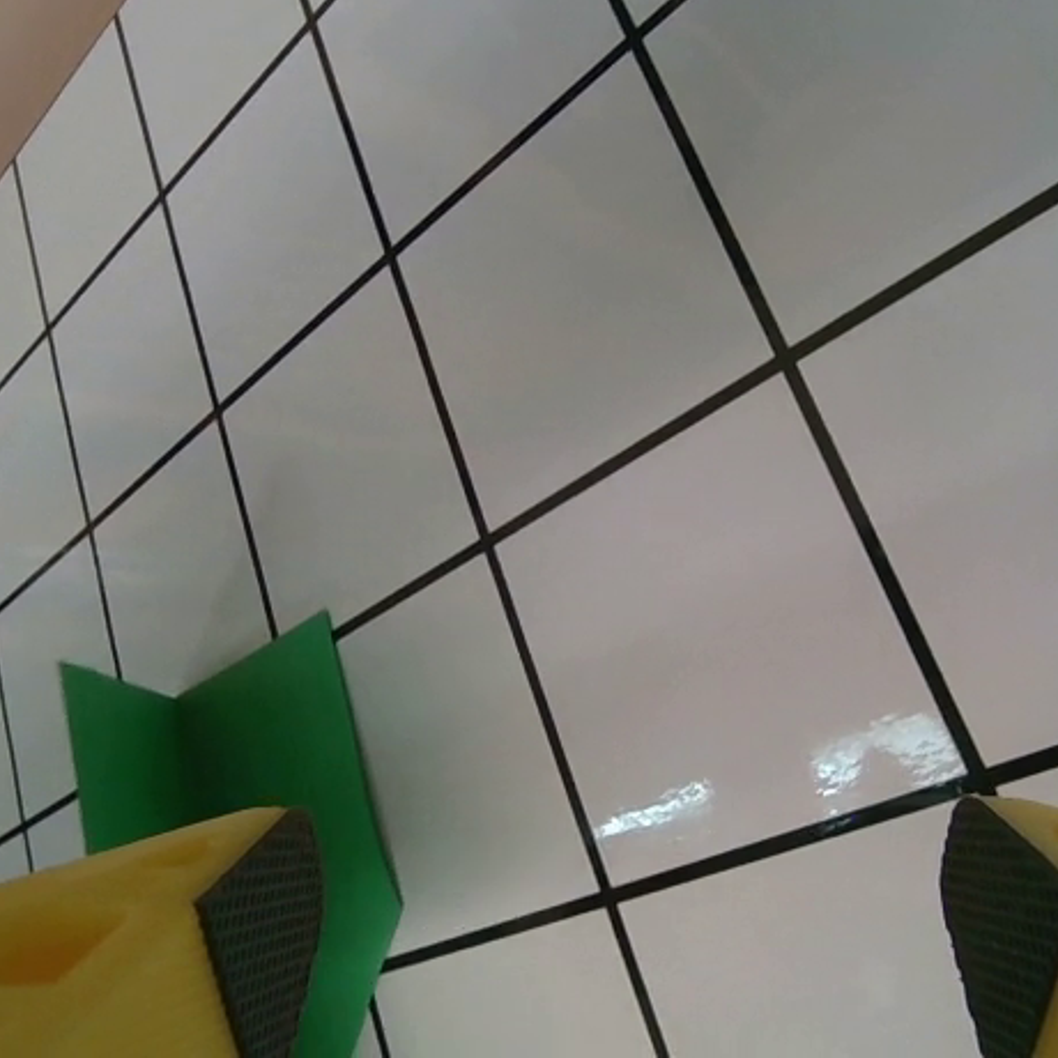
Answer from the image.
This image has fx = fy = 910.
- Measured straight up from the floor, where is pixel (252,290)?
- 0 mm
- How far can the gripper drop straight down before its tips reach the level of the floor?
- 116 mm
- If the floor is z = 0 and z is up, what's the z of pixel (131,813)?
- 25 mm
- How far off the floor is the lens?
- 196 mm
